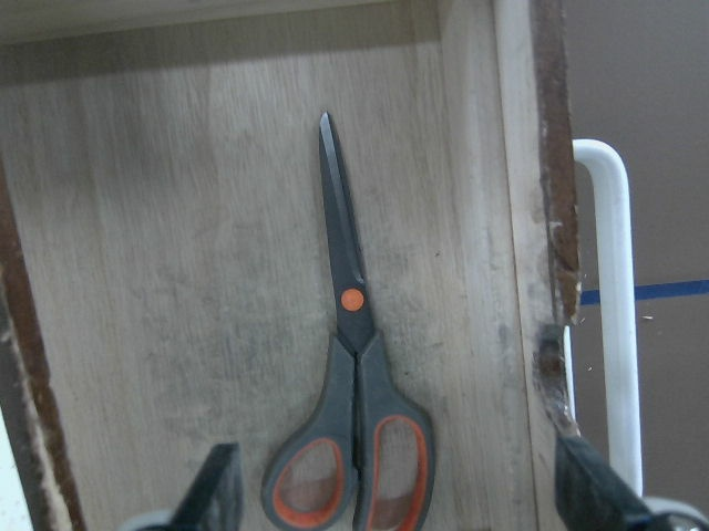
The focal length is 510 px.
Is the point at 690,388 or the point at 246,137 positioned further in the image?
the point at 690,388

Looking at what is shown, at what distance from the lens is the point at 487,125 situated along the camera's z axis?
0.192m

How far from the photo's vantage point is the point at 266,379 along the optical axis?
233 mm

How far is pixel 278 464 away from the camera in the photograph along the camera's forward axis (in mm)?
229

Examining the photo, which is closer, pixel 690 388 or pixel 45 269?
pixel 45 269

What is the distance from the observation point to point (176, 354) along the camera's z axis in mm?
228

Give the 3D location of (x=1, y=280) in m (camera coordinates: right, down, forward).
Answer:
(-0.096, 0.004, 0.139)

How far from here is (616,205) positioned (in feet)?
0.650

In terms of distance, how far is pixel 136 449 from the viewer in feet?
0.763

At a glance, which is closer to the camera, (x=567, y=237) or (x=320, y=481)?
(x=567, y=237)

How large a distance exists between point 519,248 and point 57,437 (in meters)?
0.162

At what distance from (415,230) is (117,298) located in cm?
13.4

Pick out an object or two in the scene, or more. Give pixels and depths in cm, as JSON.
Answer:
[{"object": "scissors", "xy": [351, 366], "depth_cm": 22.7}]

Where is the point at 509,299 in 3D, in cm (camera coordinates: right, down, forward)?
(5.9, 1.2, 19.7)

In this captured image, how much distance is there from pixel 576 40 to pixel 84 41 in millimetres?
284

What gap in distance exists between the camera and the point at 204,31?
209mm

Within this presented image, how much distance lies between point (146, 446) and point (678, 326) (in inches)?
13.47

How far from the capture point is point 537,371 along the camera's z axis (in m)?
0.191
